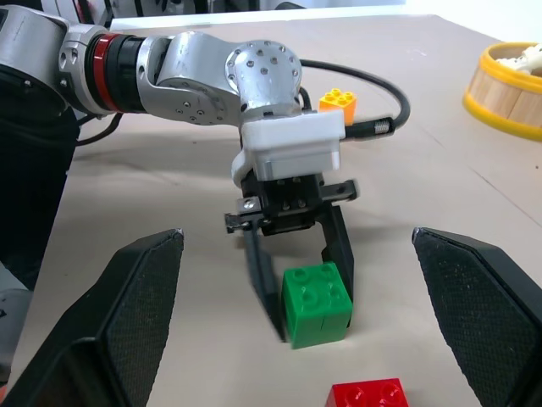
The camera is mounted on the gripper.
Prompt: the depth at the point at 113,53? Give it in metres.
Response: about 0.242 m

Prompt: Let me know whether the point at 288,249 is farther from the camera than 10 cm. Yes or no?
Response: yes

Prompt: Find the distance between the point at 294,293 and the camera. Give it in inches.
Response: about 7.1 in

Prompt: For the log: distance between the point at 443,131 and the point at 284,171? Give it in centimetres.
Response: about 29.1 cm

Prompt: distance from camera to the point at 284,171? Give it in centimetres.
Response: about 17.9 cm

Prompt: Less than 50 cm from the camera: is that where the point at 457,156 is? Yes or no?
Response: yes

